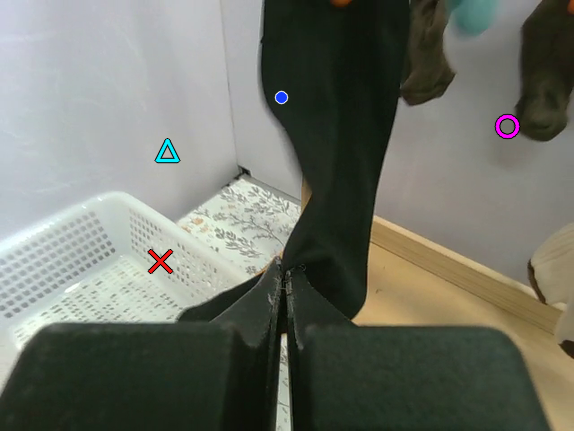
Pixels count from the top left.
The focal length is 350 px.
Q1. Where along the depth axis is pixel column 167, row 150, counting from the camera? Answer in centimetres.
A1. 62.6

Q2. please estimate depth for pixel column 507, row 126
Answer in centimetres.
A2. 42.9

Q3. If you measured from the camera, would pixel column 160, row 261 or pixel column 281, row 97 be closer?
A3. pixel column 281, row 97

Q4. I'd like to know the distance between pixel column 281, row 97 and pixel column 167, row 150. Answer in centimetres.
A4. 52.5

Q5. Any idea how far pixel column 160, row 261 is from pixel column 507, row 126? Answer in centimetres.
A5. 50.6

